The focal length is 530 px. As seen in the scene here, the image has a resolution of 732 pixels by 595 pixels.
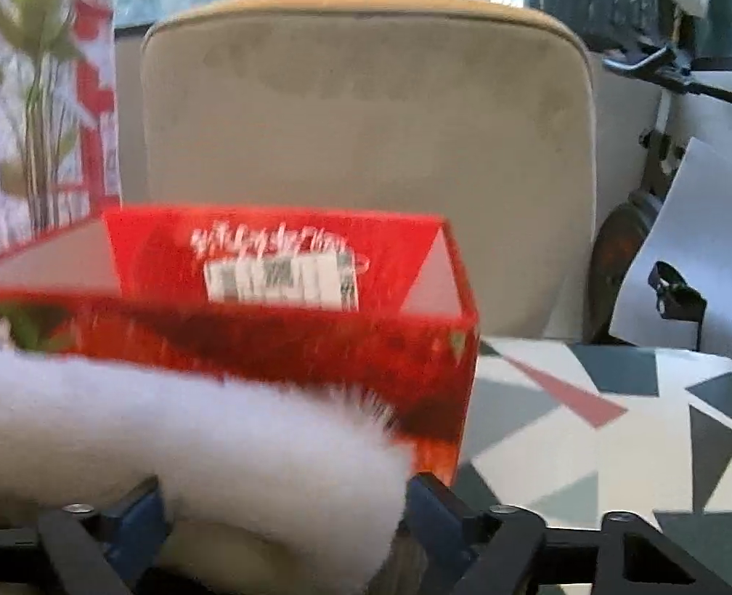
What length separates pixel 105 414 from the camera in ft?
0.376

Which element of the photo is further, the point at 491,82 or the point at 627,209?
the point at 627,209

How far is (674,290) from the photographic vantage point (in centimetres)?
93.1

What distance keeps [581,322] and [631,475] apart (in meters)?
1.525

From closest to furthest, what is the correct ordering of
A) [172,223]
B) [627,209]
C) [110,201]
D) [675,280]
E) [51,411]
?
[51,411] < [172,223] < [110,201] < [675,280] < [627,209]

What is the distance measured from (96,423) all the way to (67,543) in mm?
51

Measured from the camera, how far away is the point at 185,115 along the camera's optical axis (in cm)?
46.6

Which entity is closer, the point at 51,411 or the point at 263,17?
the point at 51,411

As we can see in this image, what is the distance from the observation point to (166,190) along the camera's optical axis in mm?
532

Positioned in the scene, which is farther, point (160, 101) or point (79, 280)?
point (160, 101)

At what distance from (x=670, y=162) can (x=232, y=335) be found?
4.602ft

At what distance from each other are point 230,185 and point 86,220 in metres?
0.140

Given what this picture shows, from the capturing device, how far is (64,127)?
74.5cm

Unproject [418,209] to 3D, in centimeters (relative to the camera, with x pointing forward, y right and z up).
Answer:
(48.8, 4.9, 8.0)

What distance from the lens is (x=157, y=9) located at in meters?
1.645

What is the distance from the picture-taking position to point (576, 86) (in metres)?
0.424

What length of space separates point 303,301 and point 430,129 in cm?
18.3

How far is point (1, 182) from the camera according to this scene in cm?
62.8

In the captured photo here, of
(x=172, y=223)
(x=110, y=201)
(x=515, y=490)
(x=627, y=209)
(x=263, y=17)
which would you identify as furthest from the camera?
(x=627, y=209)

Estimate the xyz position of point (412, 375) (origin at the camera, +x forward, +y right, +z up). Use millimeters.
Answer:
(229, 20, -33)

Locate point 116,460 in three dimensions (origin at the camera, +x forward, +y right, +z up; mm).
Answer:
(112, -57, -37)

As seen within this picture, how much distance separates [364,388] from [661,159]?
54.62 inches

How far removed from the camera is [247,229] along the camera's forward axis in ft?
1.468
